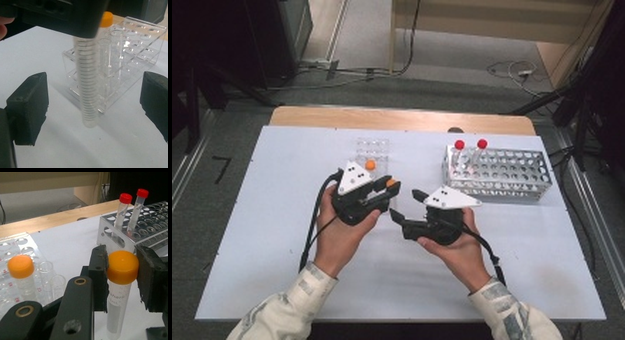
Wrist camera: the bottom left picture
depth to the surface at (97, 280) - 0.075 meters.
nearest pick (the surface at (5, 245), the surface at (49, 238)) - The surface at (5, 245).
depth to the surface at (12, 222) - 1.649 meters.
